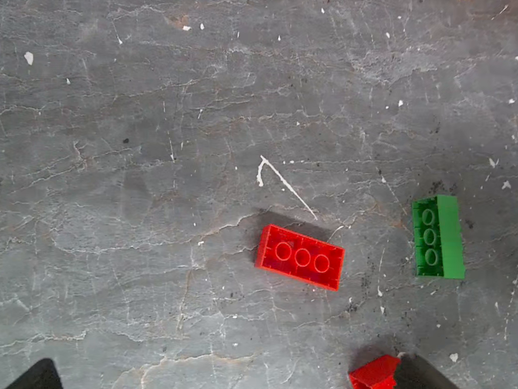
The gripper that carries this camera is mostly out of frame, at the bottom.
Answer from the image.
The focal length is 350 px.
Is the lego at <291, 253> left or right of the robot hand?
Right, no doubt.
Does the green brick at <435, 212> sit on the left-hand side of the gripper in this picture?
no
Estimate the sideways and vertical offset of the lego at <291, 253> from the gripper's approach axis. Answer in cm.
The alignment correction needed for the lego at <291, 253> in gripper coordinates is 4.7 cm to the right and 7.2 cm down.
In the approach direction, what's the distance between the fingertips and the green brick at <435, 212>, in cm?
Looks like 18.9 cm.
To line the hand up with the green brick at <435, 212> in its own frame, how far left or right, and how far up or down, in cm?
Move the gripper 17.4 cm to the right and 6.2 cm down.
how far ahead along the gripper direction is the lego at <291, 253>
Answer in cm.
Something like 15.1 cm.
